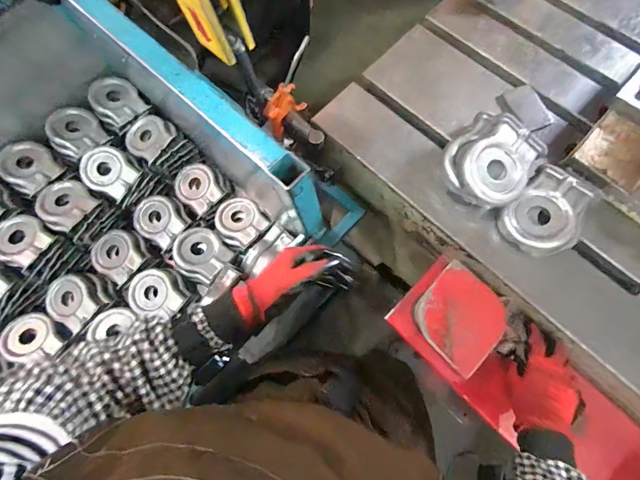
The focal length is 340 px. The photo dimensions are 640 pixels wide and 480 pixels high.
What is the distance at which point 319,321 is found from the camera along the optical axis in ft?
4.284

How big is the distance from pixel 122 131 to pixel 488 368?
87.0cm

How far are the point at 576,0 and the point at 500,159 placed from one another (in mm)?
431

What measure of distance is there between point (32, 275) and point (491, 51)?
38.81 inches

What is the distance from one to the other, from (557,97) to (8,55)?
38.88 inches

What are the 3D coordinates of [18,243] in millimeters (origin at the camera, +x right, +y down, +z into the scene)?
(-608, 5, 739)

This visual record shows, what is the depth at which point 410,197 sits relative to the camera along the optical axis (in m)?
0.550

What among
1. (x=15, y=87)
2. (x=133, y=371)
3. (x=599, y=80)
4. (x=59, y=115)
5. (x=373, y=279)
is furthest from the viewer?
(x=373, y=279)

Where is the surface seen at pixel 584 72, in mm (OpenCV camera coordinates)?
(465, -293, 560)

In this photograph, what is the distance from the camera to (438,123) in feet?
1.850

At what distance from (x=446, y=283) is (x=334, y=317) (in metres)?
0.855

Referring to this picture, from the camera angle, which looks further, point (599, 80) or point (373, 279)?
point (373, 279)

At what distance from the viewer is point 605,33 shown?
0.583 meters

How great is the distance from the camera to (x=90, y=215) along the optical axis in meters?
0.732

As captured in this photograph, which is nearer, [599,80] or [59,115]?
[599,80]

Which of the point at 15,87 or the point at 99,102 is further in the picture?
the point at 99,102

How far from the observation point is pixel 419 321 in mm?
489

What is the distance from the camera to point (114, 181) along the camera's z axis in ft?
2.473

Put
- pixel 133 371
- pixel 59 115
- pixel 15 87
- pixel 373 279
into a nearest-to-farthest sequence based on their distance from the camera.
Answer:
pixel 133 371 < pixel 15 87 < pixel 59 115 < pixel 373 279

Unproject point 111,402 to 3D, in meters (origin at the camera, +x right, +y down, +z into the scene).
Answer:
(-0.194, 0.152, 0.346)

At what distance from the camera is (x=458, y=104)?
57.6cm

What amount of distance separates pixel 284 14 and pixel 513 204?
75.5 centimetres

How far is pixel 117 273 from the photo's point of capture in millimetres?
761
